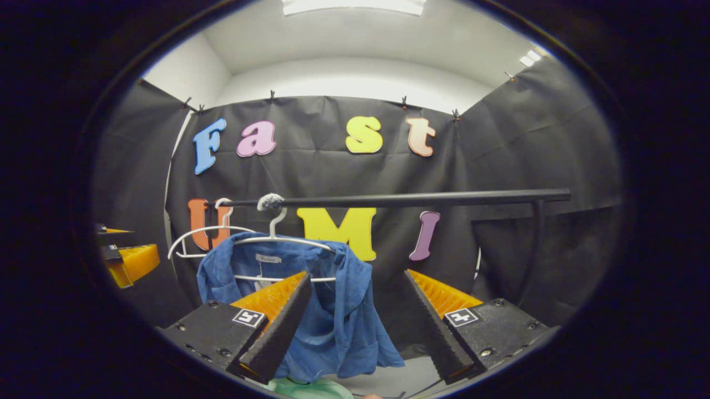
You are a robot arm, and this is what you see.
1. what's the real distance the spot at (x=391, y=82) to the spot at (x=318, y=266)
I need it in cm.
161.8 centimetres.
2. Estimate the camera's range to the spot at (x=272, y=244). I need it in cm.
32.8 centimetres.
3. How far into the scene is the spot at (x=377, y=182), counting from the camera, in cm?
84.2 centimetres.
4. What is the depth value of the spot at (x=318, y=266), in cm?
34.4 centimetres.
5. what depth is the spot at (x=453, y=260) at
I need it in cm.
86.1 centimetres.
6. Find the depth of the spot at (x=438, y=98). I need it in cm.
118.4 centimetres.
